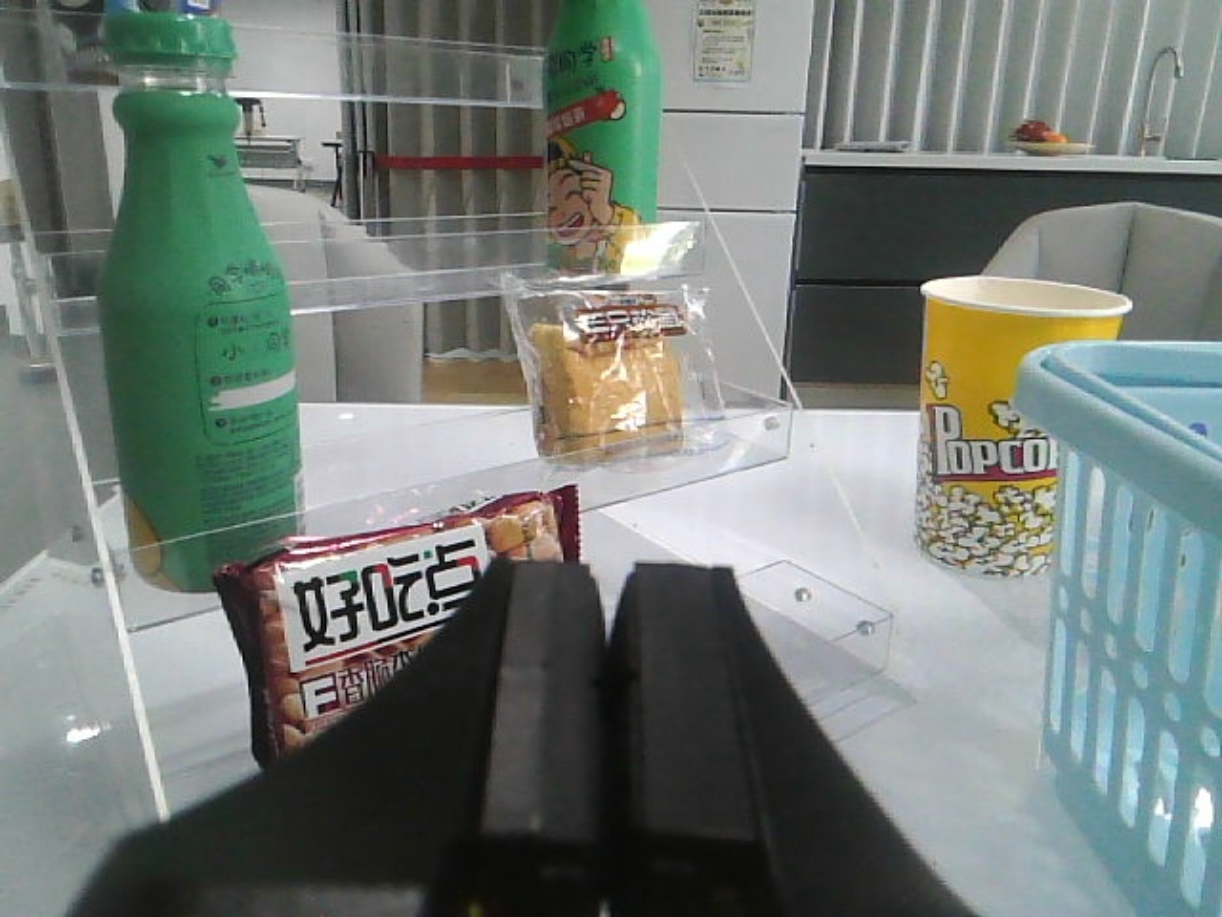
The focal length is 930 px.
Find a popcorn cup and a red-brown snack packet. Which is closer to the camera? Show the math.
Popcorn cup: pixel (993, 423), depth ≈ 57.1 cm
Red-brown snack packet: pixel (384, 612), depth ≈ 34.1 cm
Comparison: 34.1 < 57.1
Answer: red-brown snack packet
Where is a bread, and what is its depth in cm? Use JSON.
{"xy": [608, 373], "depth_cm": 46.5}
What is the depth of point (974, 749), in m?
0.439
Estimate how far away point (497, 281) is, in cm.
48.4
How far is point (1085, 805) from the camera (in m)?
0.383
